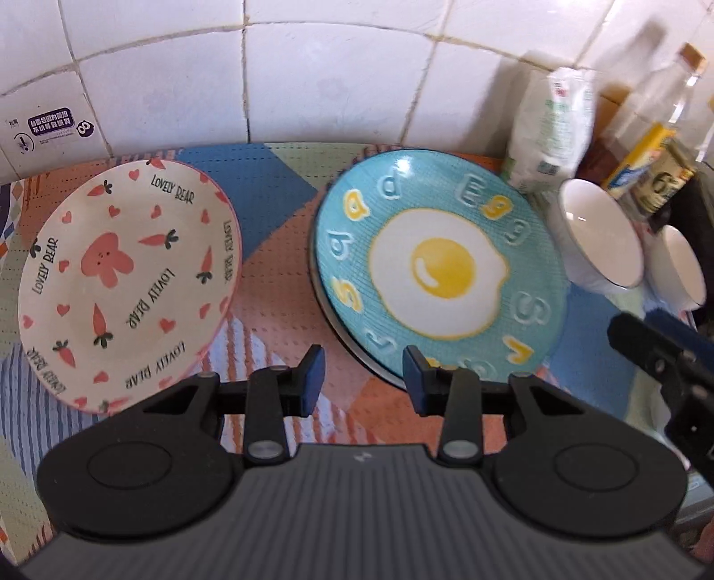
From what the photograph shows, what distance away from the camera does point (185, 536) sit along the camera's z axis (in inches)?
1.41

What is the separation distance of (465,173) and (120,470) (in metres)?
0.292

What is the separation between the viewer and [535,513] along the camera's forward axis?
40mm

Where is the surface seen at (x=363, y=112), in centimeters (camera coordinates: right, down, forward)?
(0.3, -14.8, 27.2)

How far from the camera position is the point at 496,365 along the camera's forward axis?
21.4cm

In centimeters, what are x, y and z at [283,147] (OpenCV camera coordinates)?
(-6.9, -11.9, 28.1)

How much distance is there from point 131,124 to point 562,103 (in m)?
0.388

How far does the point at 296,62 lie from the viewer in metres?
0.213

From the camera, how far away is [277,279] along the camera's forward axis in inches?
9.09

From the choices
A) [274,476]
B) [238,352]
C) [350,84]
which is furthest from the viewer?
[350,84]

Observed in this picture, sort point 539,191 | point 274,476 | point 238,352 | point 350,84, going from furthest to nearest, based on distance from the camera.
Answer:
point 539,191 → point 350,84 → point 238,352 → point 274,476

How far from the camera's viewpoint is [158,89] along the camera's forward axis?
20.4 centimetres

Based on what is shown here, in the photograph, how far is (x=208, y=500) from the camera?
1.74 inches

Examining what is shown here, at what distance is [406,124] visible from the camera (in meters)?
0.291

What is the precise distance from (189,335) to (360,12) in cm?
24.9

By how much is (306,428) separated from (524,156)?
0.990ft

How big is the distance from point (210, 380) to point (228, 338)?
5.05 inches

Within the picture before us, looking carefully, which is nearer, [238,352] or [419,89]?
[238,352]

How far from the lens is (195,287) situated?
0.689 ft

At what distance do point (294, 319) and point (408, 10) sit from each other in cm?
23.7

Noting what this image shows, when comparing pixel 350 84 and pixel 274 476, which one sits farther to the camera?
pixel 350 84

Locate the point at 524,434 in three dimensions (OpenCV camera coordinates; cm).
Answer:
(3.6, 3.4, 6.2)

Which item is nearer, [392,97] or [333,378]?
[333,378]
